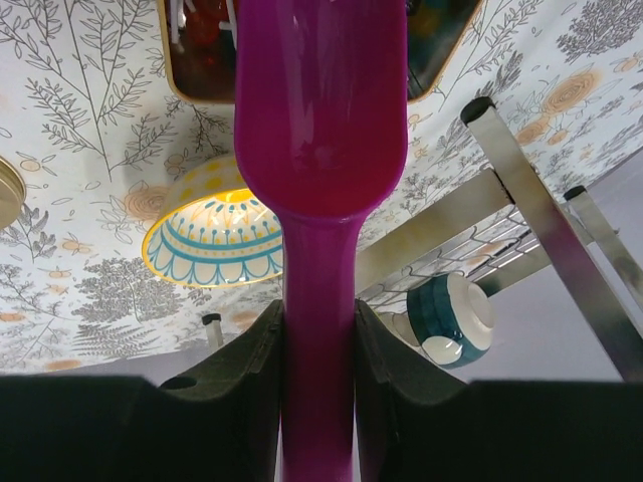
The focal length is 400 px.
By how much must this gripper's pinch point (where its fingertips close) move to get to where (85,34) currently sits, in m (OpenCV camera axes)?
(-0.099, -0.109, 0.017)

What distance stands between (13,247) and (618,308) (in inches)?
15.02

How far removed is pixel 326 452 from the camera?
4.55 inches

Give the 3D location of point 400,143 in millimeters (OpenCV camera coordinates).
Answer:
(22, -28, 108)

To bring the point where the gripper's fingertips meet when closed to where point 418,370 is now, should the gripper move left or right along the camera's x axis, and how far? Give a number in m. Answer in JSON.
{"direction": "right", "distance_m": 0.020}

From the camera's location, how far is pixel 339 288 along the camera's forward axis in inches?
4.43

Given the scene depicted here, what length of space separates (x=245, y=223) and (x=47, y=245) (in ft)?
0.47

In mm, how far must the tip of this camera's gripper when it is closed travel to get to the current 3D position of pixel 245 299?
332

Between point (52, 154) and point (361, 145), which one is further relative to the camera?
point (52, 154)

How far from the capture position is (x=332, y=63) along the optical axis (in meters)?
0.10

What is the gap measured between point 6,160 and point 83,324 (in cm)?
25.8

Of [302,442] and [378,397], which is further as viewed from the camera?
[302,442]

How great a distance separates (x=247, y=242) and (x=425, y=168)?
0.16 meters

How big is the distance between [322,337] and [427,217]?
19.4 cm

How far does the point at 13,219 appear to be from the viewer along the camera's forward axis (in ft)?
0.77

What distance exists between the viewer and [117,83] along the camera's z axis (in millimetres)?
189

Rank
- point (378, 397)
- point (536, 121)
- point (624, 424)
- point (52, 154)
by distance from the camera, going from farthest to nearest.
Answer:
point (536, 121) → point (52, 154) → point (378, 397) → point (624, 424)

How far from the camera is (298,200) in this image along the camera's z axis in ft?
0.35

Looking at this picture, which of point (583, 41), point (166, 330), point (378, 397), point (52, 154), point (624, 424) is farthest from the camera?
point (166, 330)

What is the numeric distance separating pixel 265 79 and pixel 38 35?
0.414 ft

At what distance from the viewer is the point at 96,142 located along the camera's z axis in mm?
216

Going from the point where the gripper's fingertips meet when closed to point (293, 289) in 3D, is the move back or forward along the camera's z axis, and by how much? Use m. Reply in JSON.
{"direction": "back", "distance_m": 0.036}

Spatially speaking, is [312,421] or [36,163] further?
[36,163]

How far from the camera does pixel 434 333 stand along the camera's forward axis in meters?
0.43

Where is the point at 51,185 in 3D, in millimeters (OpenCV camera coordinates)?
(-162, -36, 234)

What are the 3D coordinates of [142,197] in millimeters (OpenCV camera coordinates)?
(-122, -33, 267)

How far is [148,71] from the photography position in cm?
18.8
